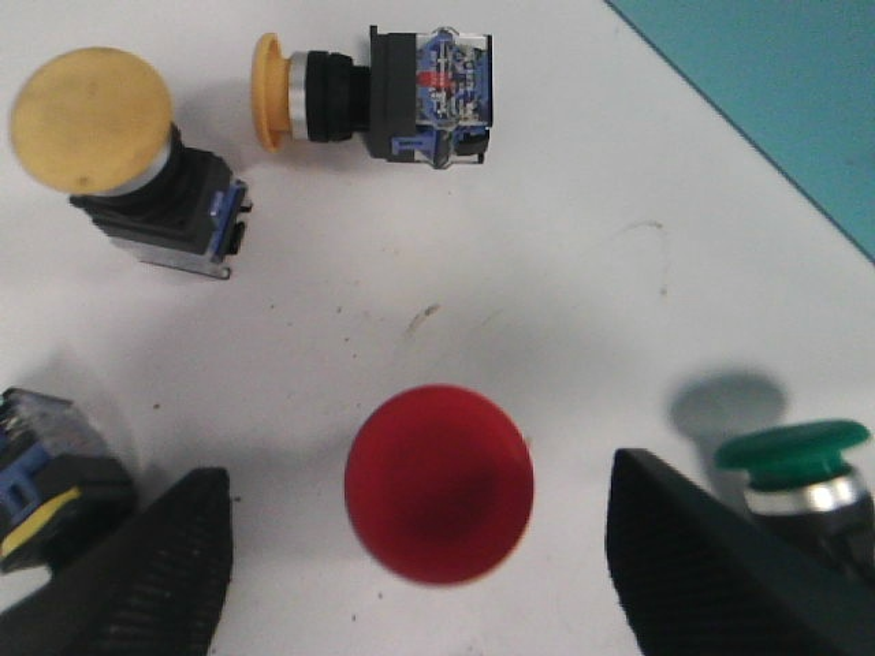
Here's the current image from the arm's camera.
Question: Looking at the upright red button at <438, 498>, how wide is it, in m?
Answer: ~0.038 metres

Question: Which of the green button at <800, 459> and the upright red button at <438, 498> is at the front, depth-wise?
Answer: The upright red button

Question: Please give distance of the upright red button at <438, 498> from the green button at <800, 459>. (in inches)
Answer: ~3.9 inches

